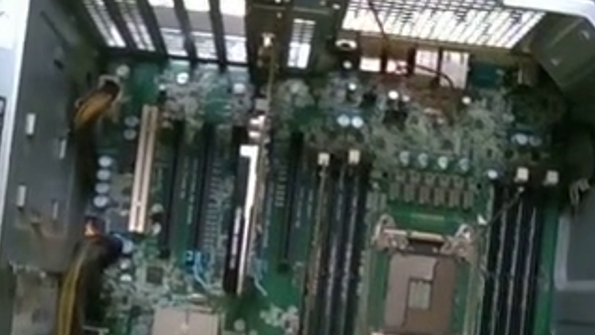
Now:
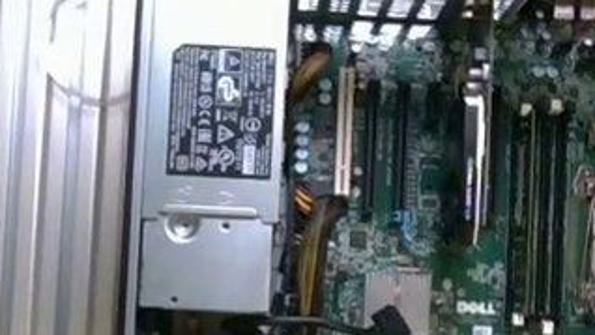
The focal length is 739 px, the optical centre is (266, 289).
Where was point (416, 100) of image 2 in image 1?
[222, 140]
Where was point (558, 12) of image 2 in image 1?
[365, 63]
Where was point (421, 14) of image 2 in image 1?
[231, 56]
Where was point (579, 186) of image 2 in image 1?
[378, 236]
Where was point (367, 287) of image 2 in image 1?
[156, 323]
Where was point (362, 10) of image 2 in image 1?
[174, 49]
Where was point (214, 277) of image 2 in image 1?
out of view
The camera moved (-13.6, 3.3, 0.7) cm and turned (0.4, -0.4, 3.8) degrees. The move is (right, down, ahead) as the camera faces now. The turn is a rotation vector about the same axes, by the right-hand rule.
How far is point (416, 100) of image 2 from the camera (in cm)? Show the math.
In image 1: (222, 140)
Lens distortion: small
Without the rotation = (222, 140) rotated by (-0.4, 0.4, -3.8) degrees = (218, 148)
Parallax in x = 218 - 416 = -198 px
Pixels from centre = 218 - 266 = -48 px
Depth = (focal length * move right - pixels from centre * move ahead) / parallax = (739 * (-13.6) - (-48) * 0.7) / (-198) = (-10050.4 - (-33.6)) / (-198) = -10016.8 / (-198) = 50.6 cm
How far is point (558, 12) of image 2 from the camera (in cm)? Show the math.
In image 1: (365, 63)
Lens distortion: small
Without the rotation = (365, 63) rotated by (-0.4, 0.4, -3.8) degrees = (355, 62)
Parallax in x = 355 - 558 = -203 px
Pixels from centre = 355 - 266 = 89 px
Depth = (focal length * move right - pixels from centre * move ahead) / parallax = (739 * (-13.6) - 89 * 0.7) / (-203) = (-10050.4 - 62.3) / (-203) = -10112.7 / (-203) = 49.8 cm
